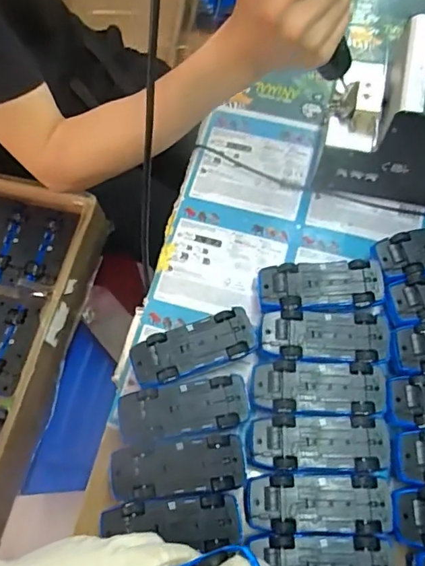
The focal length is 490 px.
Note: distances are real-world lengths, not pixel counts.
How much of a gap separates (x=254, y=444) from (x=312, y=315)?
14.7 centimetres

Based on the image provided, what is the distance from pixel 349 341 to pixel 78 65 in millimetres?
649

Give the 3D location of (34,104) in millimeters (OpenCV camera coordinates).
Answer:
(-188, -186, 527)

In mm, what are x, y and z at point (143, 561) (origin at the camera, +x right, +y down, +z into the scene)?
(-41, 167, 278)

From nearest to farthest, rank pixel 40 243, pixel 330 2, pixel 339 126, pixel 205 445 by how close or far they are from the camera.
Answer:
pixel 330 2
pixel 205 445
pixel 339 126
pixel 40 243

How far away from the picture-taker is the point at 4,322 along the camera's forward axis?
0.660m

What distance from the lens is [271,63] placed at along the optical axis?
0.450 m

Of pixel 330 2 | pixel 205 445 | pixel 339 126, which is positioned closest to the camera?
pixel 330 2

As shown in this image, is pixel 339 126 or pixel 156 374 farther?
pixel 339 126

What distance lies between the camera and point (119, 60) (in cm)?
90.2

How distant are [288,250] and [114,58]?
53.9cm

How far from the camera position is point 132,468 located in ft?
1.496

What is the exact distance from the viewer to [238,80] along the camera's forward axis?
18.82 inches

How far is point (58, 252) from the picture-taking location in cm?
70.2

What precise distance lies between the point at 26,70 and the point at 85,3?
33.22 inches

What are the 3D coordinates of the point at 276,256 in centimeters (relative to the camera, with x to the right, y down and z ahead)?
(7.5, -2.9, 58.2)

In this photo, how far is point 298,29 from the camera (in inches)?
16.13

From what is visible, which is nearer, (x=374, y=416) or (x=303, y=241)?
(x=374, y=416)

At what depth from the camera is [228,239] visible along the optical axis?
0.591 meters

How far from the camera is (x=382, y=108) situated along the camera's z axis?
55.4 cm

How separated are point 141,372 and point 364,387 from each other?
0.224 meters

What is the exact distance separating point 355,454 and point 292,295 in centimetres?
17.1

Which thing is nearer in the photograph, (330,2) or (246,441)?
(330,2)
